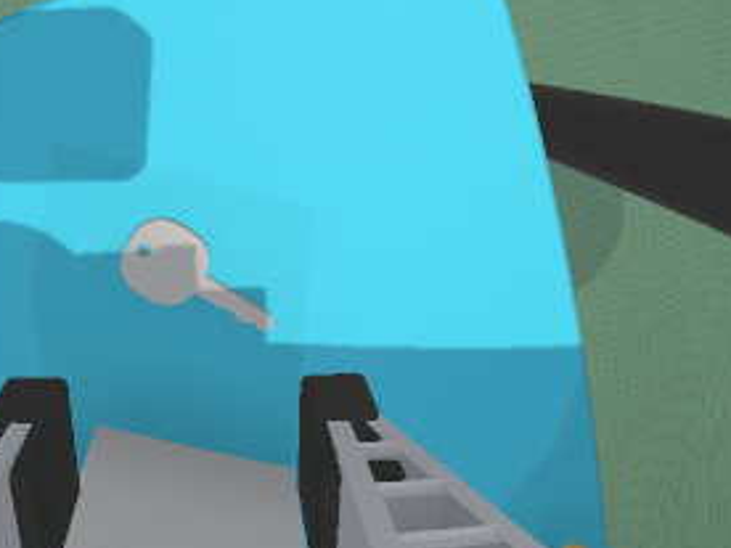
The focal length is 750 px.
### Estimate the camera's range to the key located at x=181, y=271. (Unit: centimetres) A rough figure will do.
23 cm.

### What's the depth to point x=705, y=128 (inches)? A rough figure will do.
21 in.

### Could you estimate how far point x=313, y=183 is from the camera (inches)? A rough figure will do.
9 in.

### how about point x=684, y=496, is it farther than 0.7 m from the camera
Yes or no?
Yes.

